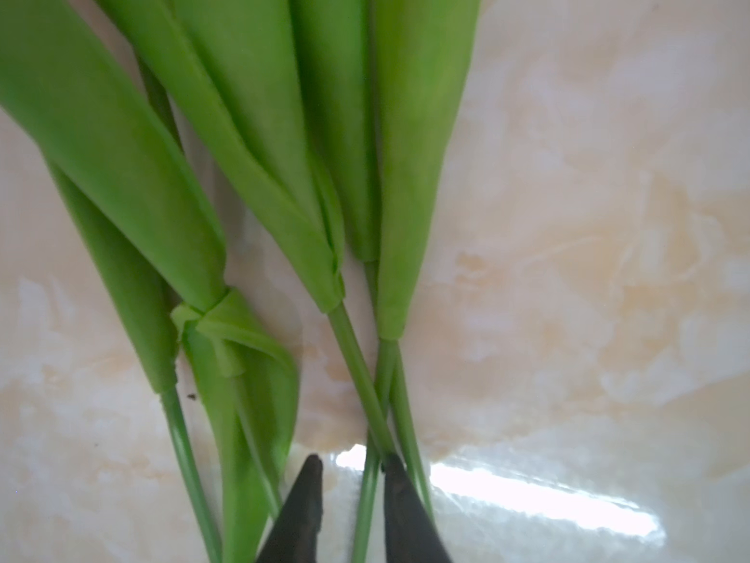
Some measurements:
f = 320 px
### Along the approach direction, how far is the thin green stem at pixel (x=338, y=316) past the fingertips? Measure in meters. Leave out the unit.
0.009

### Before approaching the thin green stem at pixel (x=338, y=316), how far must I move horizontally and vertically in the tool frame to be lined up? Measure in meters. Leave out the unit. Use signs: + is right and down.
-0.002, -0.045

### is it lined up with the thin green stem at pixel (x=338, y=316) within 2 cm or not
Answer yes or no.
no

